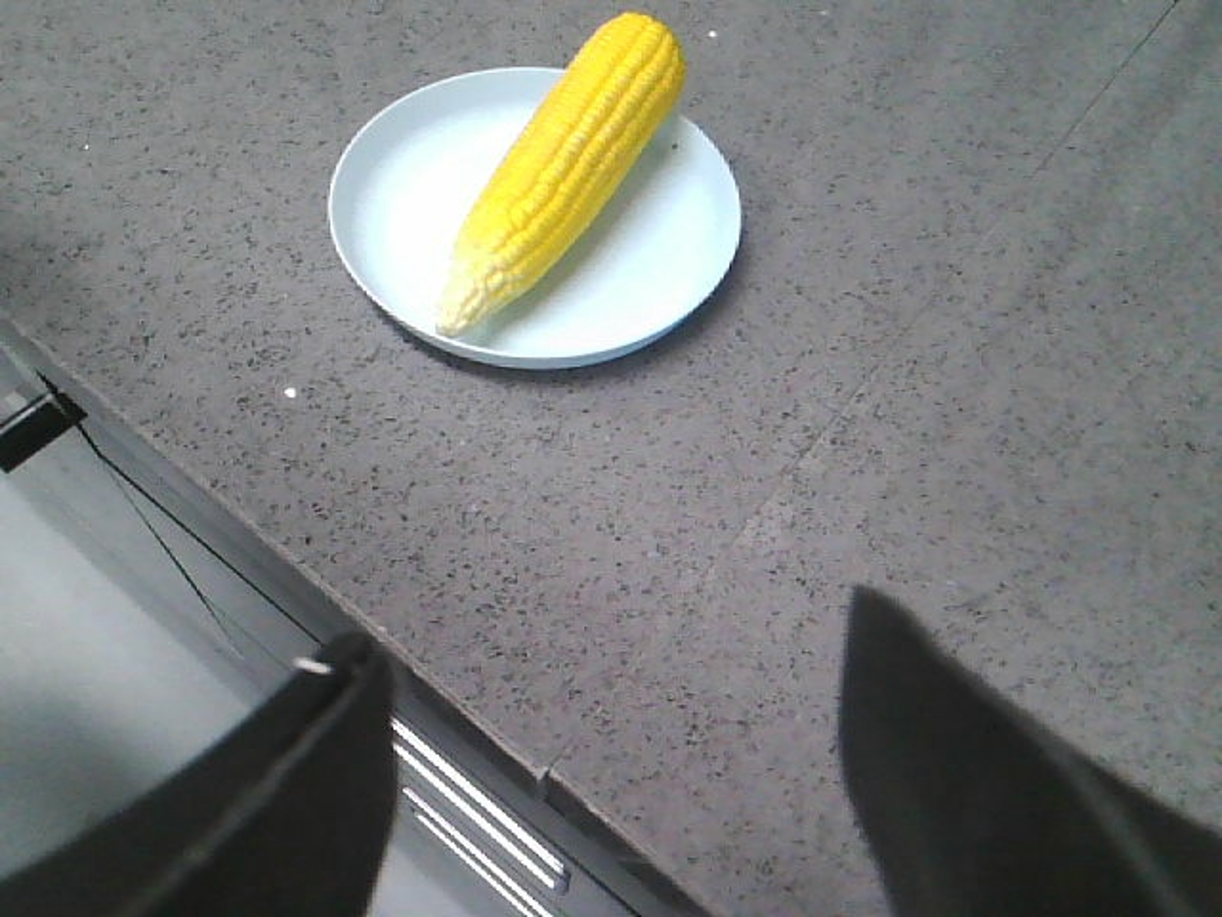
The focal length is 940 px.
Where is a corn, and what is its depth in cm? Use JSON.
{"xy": [566, 163], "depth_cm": 39.7}
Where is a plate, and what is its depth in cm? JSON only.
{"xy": [413, 170], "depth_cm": 45.3}
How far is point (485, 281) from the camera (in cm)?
37.8
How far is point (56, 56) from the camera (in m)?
0.482
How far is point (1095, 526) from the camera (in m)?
0.374
